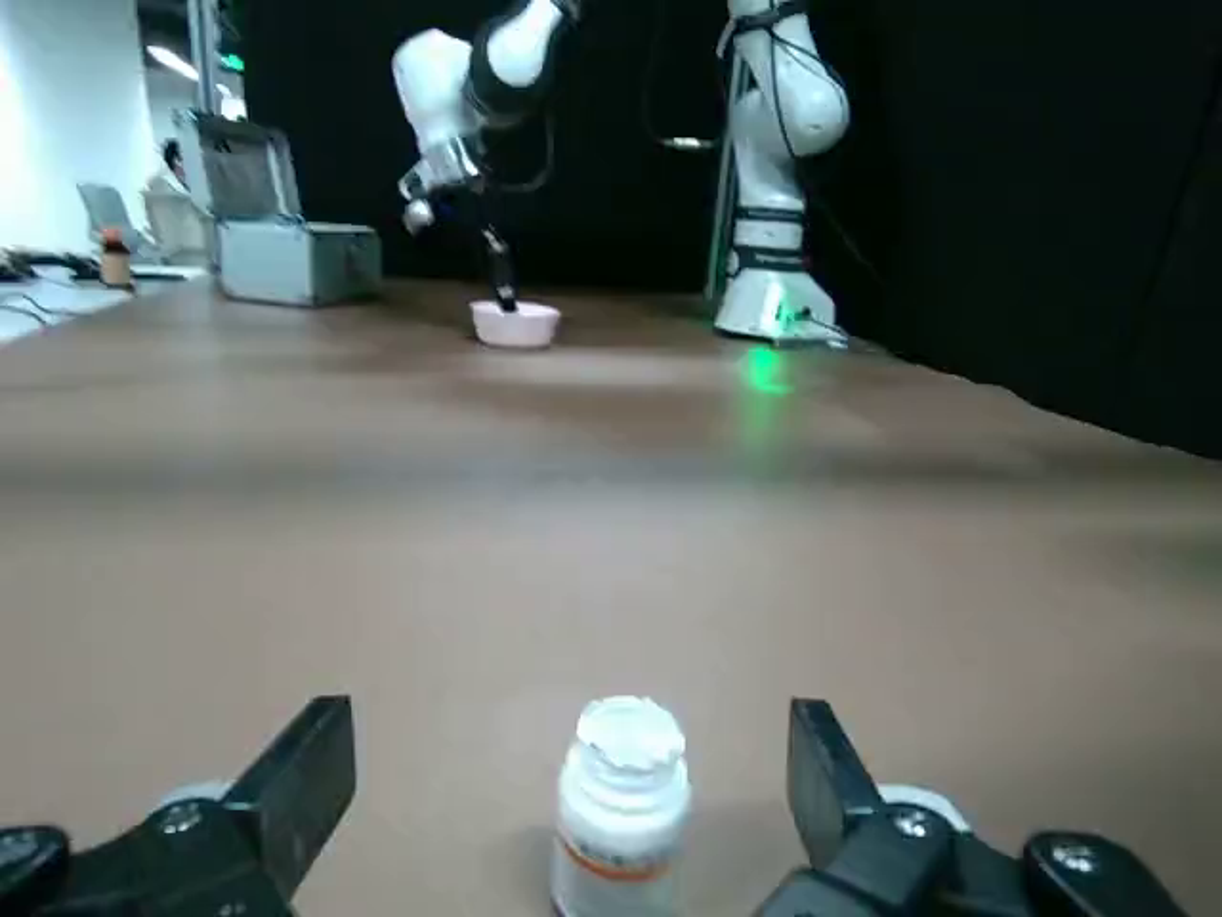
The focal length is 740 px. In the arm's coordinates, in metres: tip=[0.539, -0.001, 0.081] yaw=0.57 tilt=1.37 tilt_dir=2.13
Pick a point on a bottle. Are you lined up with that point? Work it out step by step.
Bottle: at (619, 824)
Going straight down, the gripper lands: below the picture
Gap right in the picture ≈ 0.013 m
Gap up in the picture ≈ 0.012 m
Picture right, in the arm's axes = (cos(yaw), sin(yaw)) = (cos(0.57), sin(0.57)) = (0.842, 0.540)
Picture up, in the arm's axes = (-sin(yaw), cos(yaw)) = (-0.540, 0.842)
Move = gap right × picture right + gap up × picture up = 0.013 × (0.842, 0.540) + 0.012 × (-0.540, 0.842) = (0.004, 0.017) m
New position = tip + move = (0.539, -0.001) + (0.004, 0.017) = (0.543, 0.016) m
Distance to move = √(0.004² + 0.017²) = 0.017 m
Lined up (within 0.02 m)? 0.017 < 0.02, so yes
